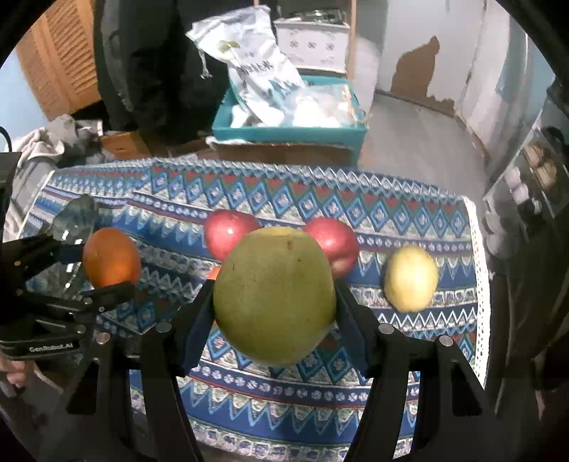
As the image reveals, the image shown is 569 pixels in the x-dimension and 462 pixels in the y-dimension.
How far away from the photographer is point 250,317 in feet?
0.272

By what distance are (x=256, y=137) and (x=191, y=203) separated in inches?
8.91

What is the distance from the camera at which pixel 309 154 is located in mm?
484

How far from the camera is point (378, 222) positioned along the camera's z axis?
290mm

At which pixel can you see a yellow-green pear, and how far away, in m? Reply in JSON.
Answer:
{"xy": [411, 277], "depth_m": 0.200}

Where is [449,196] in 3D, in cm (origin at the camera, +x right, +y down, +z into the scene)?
(28.5, -5.4, 27.2)

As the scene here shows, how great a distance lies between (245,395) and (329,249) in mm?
187

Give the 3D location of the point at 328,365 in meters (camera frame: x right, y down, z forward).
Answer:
(0.061, 0.154, 0.211)

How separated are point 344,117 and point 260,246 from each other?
1.469 feet

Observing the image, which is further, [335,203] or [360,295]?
[335,203]

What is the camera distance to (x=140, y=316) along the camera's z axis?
23.7cm

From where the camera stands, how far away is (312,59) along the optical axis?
51.3 cm

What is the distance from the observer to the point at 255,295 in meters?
0.084

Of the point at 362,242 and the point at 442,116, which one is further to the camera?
the point at 442,116

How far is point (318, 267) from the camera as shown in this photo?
88 mm

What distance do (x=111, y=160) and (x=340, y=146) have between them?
40.72 inches

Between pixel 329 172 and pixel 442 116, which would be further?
pixel 442 116

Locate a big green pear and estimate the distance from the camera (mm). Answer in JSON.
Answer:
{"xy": [274, 295], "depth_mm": 82}

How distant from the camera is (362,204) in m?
0.300
